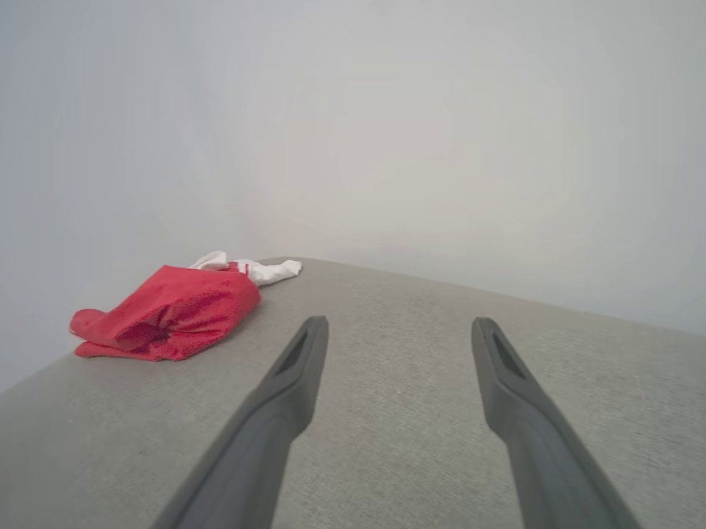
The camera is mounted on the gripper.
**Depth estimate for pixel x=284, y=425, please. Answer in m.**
Roughly 0.079 m.

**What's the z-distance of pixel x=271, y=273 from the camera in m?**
I'd estimate 0.489 m.

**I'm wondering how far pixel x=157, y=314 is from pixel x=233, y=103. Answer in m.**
Straight line: 0.520 m.

